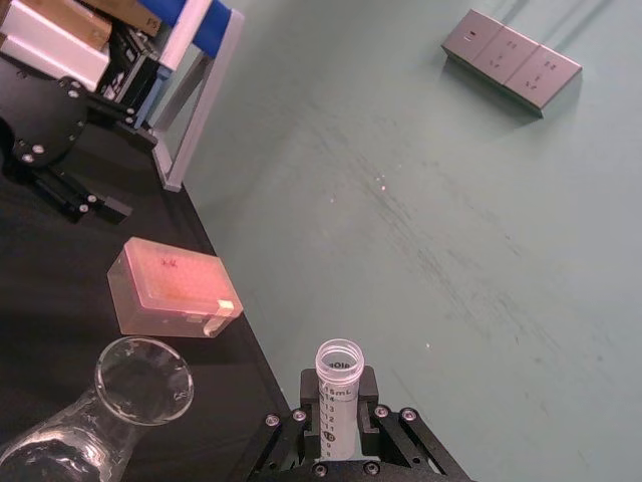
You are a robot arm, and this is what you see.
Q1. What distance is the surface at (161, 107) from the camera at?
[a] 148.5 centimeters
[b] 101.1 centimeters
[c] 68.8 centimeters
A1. [a] 148.5 centimeters

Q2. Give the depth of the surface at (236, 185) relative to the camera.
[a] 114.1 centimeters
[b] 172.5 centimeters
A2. [a] 114.1 centimeters

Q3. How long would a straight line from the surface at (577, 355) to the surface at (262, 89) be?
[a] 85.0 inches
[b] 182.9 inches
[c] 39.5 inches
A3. [c] 39.5 inches

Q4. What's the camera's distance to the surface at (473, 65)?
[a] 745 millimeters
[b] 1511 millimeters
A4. [a] 745 millimeters

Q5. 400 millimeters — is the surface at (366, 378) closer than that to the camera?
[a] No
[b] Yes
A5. [b] Yes

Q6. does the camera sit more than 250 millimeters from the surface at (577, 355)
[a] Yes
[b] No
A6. [a] Yes

